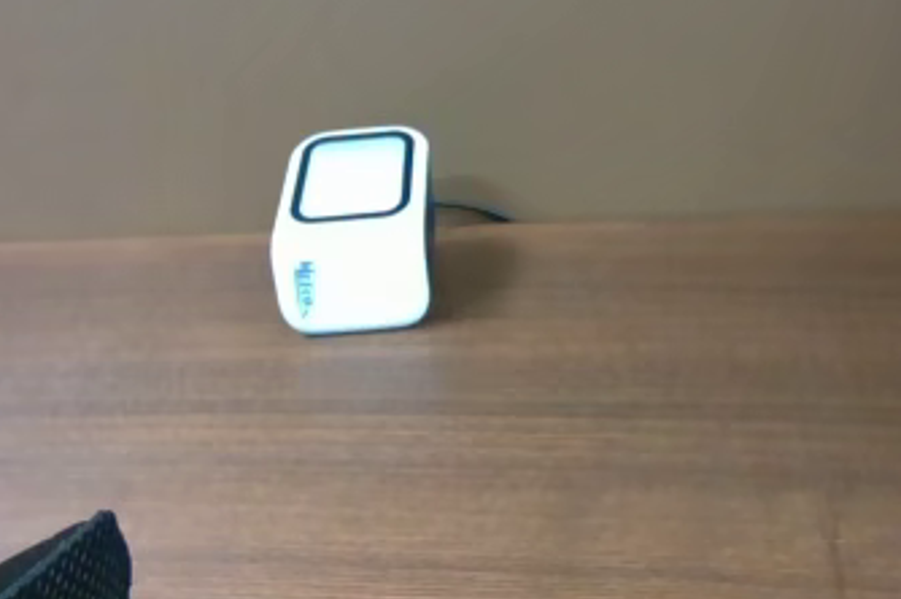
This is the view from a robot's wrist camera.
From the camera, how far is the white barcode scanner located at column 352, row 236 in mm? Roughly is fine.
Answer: About 502 millimeters from the camera.
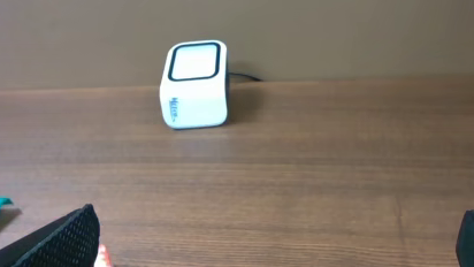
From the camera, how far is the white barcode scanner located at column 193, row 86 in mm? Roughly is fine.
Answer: About 502 millimeters from the camera.
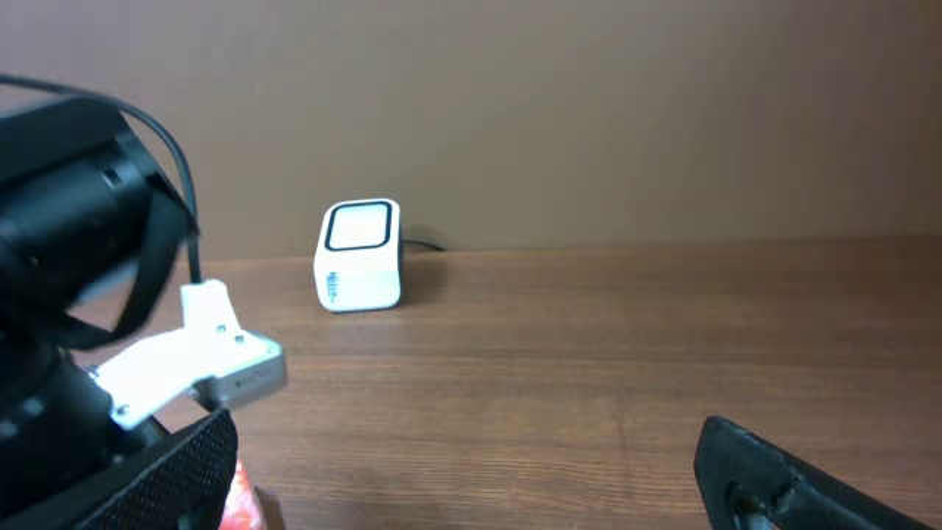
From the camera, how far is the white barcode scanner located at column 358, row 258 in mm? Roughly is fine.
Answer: About 502 millimeters from the camera.
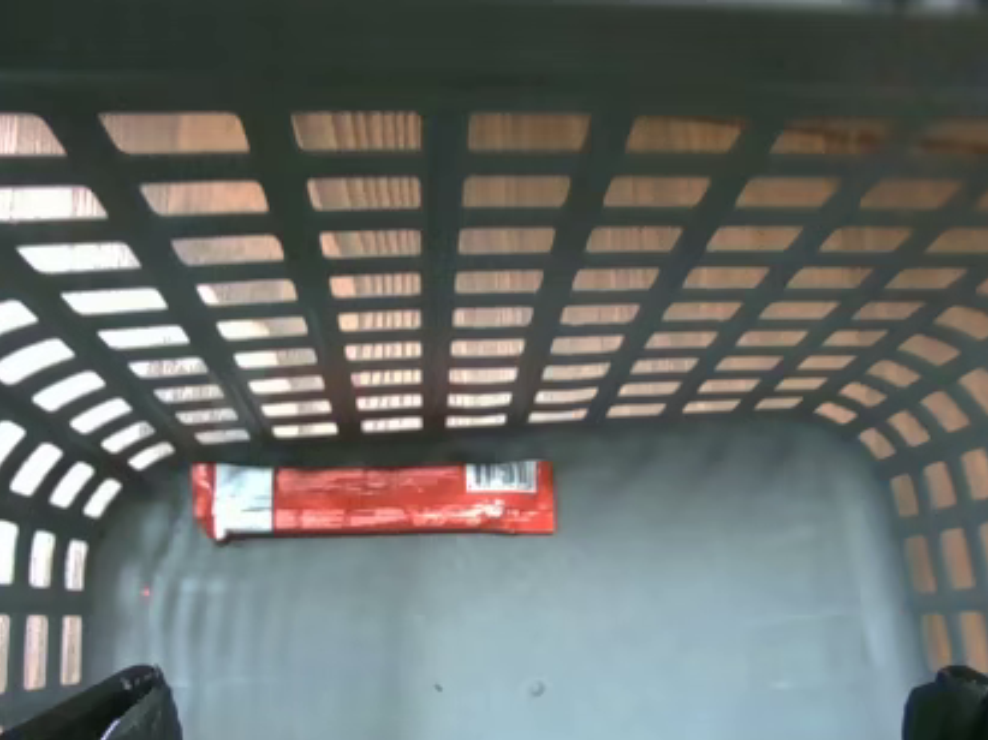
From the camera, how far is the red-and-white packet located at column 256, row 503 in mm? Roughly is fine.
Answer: About 330 millimeters from the camera.
